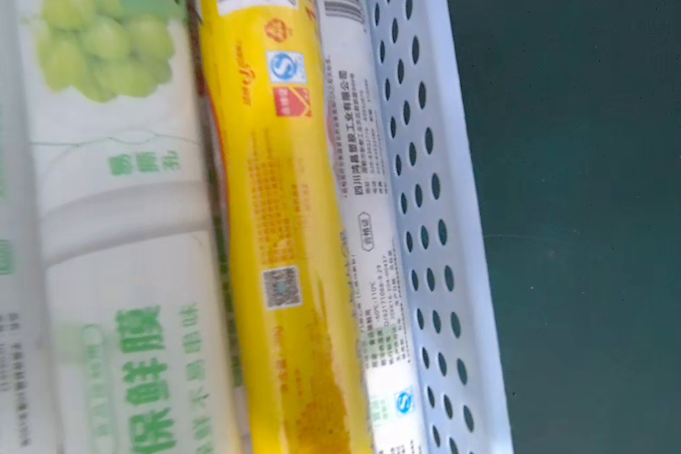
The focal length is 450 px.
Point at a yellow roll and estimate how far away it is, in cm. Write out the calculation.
Location: (258, 30)
Edge pixels: (232, 287), (346, 272)
Apparent size = √((346 − 232)² + (287 − 272)²) = 115 px
Physical size ≈ 3.5 cm
Distance = focal length × physical size / apparent size = 450 × 3.5 / 115 = 13.7 cm
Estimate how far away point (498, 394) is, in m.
0.134
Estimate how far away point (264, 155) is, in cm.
13.1
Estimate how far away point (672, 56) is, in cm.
23.3
